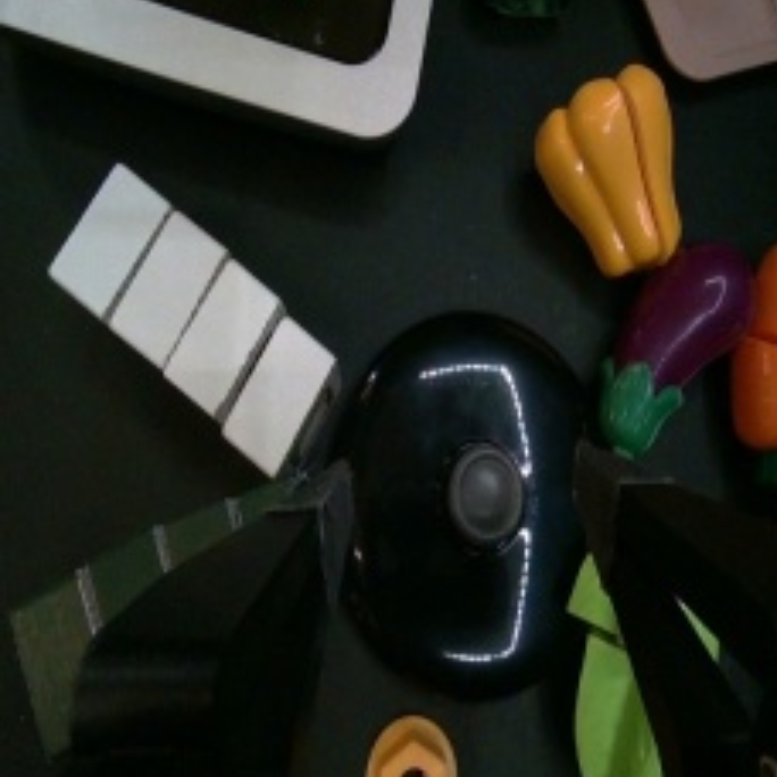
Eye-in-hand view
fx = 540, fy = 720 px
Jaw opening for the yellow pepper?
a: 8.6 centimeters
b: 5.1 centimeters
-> b: 5.1 centimeters
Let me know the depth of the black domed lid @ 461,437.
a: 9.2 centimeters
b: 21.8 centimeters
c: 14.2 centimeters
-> b: 21.8 centimeters
